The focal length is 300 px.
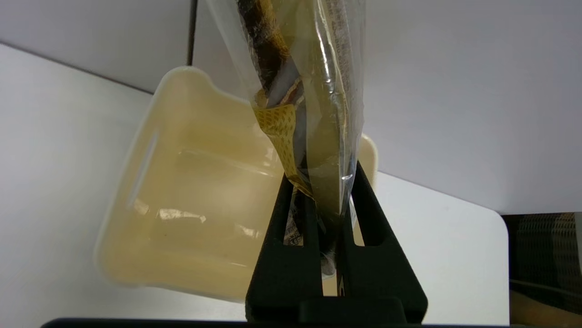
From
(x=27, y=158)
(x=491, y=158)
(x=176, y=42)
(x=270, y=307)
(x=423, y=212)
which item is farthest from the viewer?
(x=423, y=212)

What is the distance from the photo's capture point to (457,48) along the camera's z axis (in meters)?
0.140

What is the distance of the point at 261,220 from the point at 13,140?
19.5 cm

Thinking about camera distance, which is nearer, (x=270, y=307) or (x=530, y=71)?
(x=270, y=307)

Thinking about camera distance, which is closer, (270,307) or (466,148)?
(270,307)

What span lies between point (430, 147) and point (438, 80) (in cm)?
9.4

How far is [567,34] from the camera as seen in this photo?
0.121 m

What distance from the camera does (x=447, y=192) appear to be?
345 mm

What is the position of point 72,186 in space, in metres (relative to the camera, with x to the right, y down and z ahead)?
(-0.167, 0.015, 0.222)

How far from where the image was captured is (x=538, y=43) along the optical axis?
0.419ft

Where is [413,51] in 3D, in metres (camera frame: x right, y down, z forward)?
(0.060, -0.057, 0.147)

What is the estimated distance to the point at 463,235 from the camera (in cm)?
35.0

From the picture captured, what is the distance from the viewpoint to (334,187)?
87 mm

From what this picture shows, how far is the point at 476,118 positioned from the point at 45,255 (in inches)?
12.27

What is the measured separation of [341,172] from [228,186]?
0.609ft

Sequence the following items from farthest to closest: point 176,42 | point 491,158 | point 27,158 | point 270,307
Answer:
point 491,158 > point 27,158 > point 176,42 > point 270,307

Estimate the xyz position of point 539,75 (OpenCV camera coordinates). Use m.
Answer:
(0.123, -0.045, 0.145)

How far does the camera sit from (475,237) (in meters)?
0.356

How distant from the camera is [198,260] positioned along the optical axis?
9.38 inches

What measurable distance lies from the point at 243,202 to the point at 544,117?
22.0cm

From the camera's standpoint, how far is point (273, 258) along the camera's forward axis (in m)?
0.077

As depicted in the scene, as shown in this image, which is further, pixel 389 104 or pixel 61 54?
pixel 61 54

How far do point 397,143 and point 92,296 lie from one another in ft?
0.864
